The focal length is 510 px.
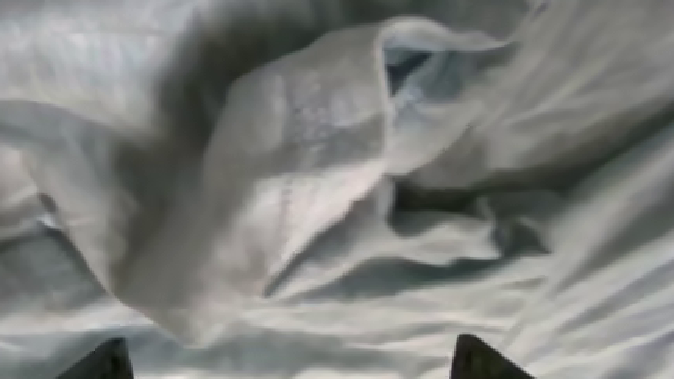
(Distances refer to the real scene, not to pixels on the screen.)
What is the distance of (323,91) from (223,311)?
6.0 cm

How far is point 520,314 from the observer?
18.0 cm

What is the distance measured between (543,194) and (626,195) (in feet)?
0.080

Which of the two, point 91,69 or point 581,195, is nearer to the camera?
point 91,69

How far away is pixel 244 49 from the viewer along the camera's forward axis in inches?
5.34

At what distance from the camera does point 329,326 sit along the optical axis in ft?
0.602

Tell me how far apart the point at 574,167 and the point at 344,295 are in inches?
3.23

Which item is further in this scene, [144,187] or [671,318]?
[671,318]

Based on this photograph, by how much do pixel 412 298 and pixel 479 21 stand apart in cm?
8.6

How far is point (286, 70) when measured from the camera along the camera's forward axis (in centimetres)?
11.7

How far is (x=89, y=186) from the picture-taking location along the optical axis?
142 millimetres

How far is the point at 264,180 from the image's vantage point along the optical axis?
4.56 inches

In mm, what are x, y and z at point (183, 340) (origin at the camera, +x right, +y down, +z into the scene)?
(-42, 41, 136)

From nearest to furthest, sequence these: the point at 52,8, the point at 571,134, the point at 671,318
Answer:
the point at 52,8 → the point at 571,134 → the point at 671,318

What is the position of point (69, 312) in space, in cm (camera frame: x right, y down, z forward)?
(-9.0, 4.2, 16.4)

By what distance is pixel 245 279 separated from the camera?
121 mm

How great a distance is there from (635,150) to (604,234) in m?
0.027

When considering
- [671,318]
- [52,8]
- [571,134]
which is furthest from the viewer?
[671,318]

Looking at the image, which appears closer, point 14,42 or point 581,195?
point 14,42

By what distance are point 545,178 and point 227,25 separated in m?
0.106

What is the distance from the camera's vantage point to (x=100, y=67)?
131mm

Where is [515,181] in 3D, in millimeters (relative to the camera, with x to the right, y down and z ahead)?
(55, -2, 161)

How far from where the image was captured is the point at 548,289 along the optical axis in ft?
0.567
